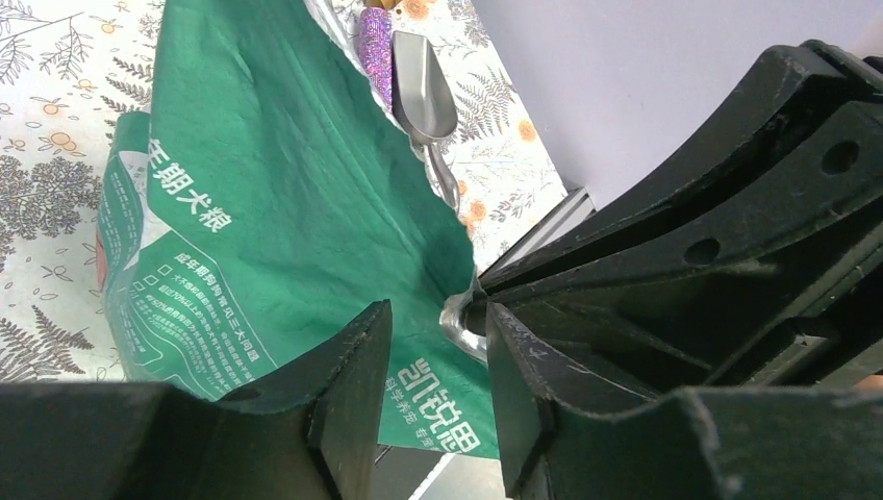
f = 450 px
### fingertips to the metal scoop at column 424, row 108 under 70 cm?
yes

